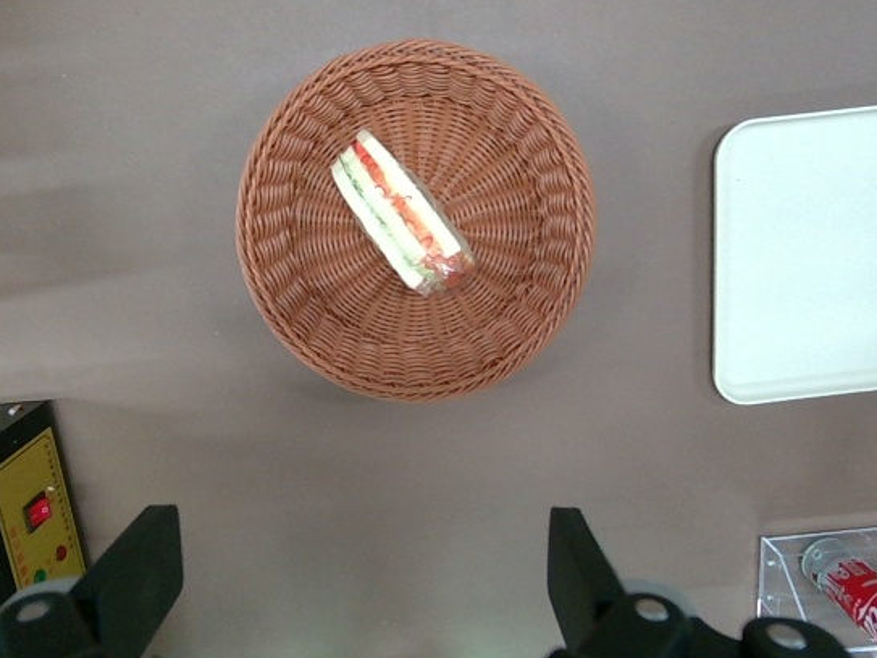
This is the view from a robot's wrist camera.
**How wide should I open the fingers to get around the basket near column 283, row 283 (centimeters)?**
Approximately 29.1 cm

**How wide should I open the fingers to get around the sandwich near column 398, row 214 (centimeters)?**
Approximately 5.2 cm

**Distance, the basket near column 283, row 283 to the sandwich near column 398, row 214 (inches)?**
Approximately 5.3 in

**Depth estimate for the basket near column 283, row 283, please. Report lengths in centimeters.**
Approximately 54.0 cm

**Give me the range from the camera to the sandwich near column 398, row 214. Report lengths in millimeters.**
Approximately 464 mm

